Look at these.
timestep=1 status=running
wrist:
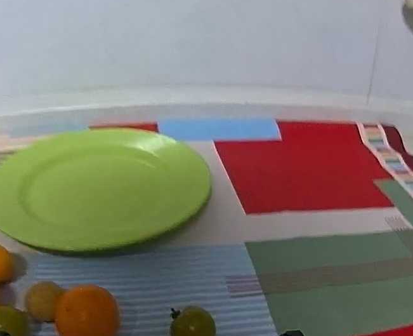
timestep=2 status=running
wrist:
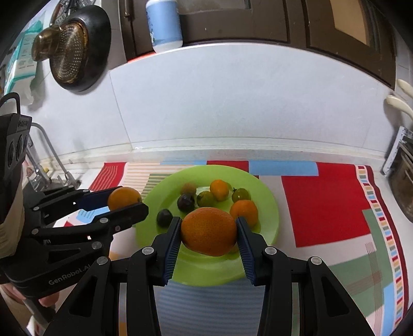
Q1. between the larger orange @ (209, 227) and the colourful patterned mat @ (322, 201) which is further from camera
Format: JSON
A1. {"estimate": "colourful patterned mat"}

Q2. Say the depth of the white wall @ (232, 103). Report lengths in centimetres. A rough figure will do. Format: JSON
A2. {"estimate_cm": 26}

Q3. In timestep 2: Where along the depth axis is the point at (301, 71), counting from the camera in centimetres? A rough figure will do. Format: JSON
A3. {"estimate_cm": 20}

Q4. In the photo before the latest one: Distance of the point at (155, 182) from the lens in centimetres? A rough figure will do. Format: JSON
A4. {"estimate_cm": 38}

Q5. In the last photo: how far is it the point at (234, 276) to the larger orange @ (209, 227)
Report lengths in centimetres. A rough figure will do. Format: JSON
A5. {"estimate_cm": 11}

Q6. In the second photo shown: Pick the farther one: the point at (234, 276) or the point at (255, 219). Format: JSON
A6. {"estimate": "point at (255, 219)"}

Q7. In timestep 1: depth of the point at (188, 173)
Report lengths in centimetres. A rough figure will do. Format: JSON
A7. {"estimate_cm": 38}

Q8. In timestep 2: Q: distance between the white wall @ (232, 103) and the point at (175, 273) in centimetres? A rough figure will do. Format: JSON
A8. {"estimate_cm": 28}

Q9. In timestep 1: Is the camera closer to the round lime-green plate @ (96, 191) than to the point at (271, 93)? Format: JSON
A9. {"estimate": true}

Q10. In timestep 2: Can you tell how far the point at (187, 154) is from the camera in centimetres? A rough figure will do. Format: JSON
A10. {"estimate_cm": 33}

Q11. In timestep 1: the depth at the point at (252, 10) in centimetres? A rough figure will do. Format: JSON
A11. {"estimate_cm": 46}

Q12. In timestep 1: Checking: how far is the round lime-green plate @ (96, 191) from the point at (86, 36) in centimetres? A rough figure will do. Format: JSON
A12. {"estimate_cm": 20}

